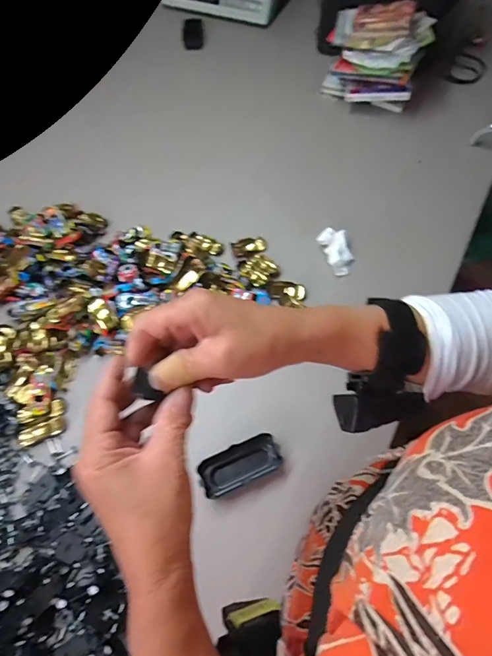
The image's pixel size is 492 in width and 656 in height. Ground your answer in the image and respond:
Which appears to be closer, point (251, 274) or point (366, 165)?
point (251, 274)

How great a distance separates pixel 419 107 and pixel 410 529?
3.528 feet

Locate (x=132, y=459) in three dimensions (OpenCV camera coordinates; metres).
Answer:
(-0.069, 0.080, 0.230)

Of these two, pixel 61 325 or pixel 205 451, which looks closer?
pixel 205 451

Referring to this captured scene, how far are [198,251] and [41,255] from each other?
269mm

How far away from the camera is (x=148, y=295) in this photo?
0.573 meters

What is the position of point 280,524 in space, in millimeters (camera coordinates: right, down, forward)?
(44, 251, 481)

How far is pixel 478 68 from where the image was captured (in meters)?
0.955

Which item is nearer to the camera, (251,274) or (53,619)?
(53,619)

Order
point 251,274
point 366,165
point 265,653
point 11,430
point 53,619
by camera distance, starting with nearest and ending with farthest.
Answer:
point 265,653, point 53,619, point 11,430, point 251,274, point 366,165

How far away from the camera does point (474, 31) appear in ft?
3.431

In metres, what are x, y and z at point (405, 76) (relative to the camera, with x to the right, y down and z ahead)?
(0.336, -0.527, 0.791)

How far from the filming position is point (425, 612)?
0.555ft

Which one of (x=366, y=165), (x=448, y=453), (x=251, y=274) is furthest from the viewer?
(x=366, y=165)

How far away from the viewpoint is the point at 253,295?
0.615m

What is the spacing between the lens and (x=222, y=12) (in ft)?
3.481

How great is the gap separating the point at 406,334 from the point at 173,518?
0.198 meters

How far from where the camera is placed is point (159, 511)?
0.699ft

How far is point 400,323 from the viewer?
10.84 inches

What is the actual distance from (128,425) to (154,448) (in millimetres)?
54

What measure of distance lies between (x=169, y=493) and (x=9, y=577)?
14.73 inches

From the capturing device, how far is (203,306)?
24.2cm

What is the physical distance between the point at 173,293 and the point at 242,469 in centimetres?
28.1
